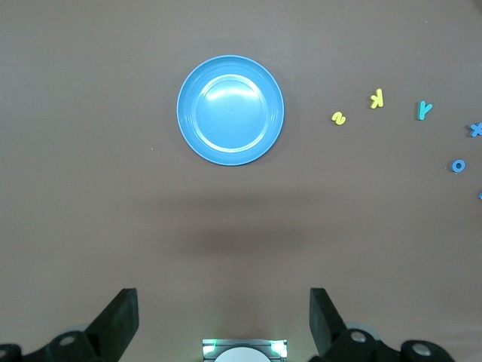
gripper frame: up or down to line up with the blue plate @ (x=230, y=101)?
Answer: The gripper should go up.
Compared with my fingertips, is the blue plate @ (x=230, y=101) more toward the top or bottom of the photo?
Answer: The blue plate @ (x=230, y=101) is closer to the top edge than the fingertips.
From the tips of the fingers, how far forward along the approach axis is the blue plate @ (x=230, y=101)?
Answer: The blue plate @ (x=230, y=101) is 40.1 cm ahead.
